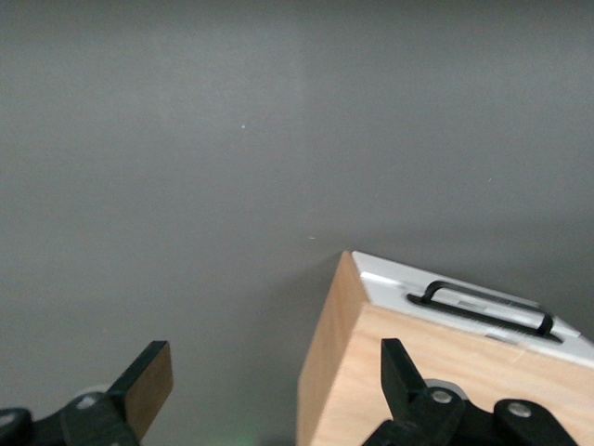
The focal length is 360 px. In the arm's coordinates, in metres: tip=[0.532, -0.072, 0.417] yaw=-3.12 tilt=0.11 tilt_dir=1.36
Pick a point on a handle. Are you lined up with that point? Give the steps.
Handle: at (543, 332)
Where the gripper would land: (299, 215)
Error right in the image ~ 0.310 m
Error up in the image ~ -0.130 m
Image right, in the arm's axes = (cos(yaw), sin(yaw)) = (cos(-3.12), sin(-3.12)) = (-1.000, -0.022)
Image up, in the arm's axes = (-sin(yaw), cos(yaw)) = (0.022, -1.000)
Move = error right * image right + error up * image up = 0.310 * (-1.000, -0.022) + (-0.130) * (0.022, -1.000) = (-0.313, 0.123) m
New position = tip + move = (0.532, -0.072) + (-0.313, 0.123) = (0.219, 0.051) m
Distance to move = sqrt((-0.313)**2 + 0.123**2) = 0.336 m
Lined up (within 0.02 m)? 0.336 >= 0.02, so no
